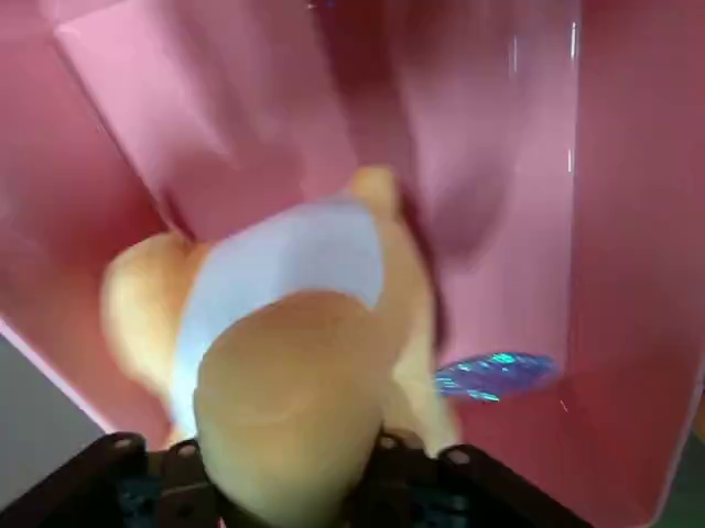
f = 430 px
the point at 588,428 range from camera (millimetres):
285
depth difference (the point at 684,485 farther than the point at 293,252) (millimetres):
248
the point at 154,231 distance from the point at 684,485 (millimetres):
495
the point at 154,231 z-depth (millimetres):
220
